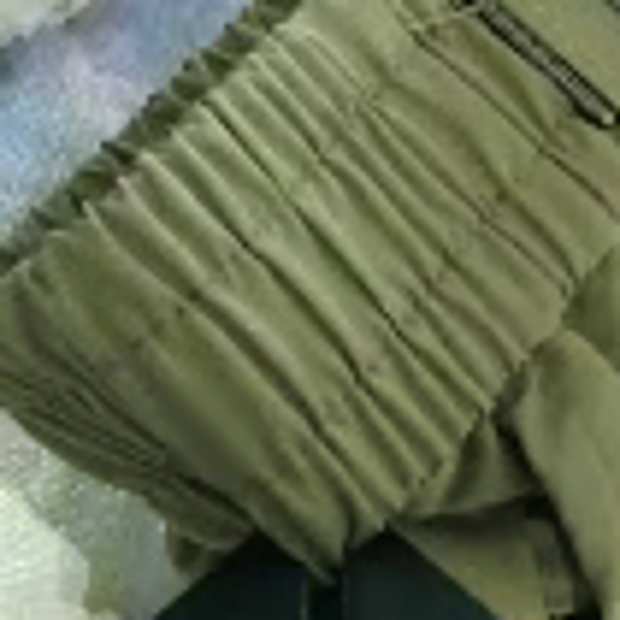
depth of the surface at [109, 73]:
7.2 inches
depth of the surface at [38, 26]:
6.9 inches
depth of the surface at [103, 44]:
7.1 inches
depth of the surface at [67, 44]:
7.0 inches
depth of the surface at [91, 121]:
7.1 inches
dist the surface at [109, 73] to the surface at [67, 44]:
0.3 inches
